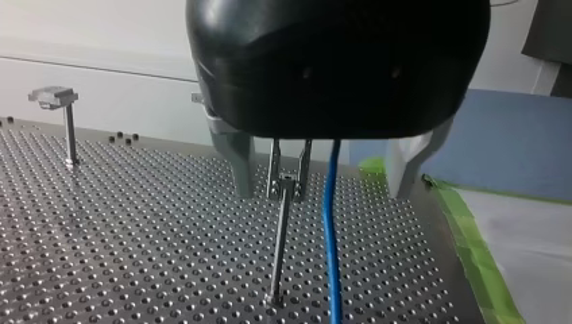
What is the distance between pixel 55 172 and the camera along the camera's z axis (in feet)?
1.905

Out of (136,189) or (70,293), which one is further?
(136,189)

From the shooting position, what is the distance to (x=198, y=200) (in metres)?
0.550

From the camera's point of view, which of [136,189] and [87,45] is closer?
[136,189]

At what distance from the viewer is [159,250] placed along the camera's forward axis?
43.8 centimetres

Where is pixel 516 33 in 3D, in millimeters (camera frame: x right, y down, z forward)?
(671, -422, 1225)

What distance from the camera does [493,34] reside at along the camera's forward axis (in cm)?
123.7

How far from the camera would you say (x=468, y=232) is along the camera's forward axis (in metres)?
0.551

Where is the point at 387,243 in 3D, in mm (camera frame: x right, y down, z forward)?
(118, 84, 499)

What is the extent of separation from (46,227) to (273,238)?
0.818ft

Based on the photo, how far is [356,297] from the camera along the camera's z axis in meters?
0.402

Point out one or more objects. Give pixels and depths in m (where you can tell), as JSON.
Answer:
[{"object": "thin clip-topped post", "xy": [283, 228], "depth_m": 0.351}, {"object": "blue cable", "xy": [331, 228]}]

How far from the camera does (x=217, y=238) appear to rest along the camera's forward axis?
466mm

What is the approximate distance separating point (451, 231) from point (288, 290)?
26.8 cm

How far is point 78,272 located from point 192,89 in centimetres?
87.0

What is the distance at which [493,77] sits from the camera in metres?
1.282

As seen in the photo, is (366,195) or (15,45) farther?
(15,45)

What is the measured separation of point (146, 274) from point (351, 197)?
0.322m
